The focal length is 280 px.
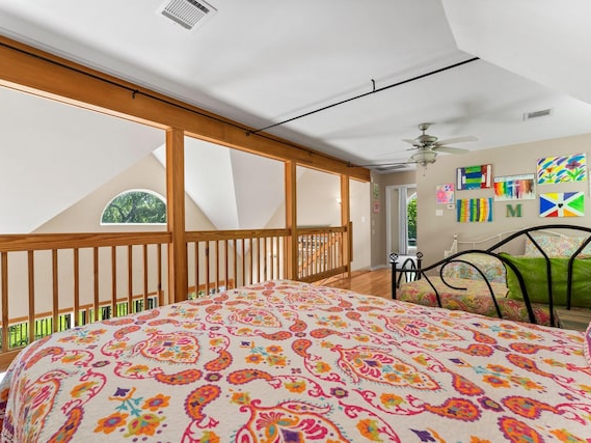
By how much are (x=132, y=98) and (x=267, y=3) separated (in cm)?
158

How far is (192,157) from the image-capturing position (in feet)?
15.4

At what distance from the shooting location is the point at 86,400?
26.7 inches

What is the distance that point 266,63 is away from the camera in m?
2.31

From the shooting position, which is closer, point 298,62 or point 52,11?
point 52,11

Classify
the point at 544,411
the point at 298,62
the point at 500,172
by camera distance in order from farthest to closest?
the point at 500,172 → the point at 298,62 → the point at 544,411

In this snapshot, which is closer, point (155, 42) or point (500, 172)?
point (155, 42)

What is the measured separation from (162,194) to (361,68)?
15.9 feet

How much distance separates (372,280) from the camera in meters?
5.48

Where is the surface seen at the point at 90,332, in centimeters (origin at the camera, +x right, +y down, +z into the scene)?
(-84, 46, 113)

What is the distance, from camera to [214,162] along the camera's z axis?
4552mm

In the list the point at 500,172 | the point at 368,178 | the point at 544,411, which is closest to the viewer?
the point at 544,411

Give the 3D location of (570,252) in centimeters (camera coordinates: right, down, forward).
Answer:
(368, 42, 393)

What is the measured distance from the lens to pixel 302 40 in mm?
2035

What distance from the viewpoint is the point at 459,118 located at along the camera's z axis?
362 centimetres

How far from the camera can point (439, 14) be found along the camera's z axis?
71.0 inches

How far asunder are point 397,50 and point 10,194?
180 inches

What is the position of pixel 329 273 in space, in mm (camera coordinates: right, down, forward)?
(637, 985, 5386)

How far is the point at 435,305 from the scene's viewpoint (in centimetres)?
217

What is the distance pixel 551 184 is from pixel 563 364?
475 cm

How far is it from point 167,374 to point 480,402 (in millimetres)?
818

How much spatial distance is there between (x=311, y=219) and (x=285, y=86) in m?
4.60
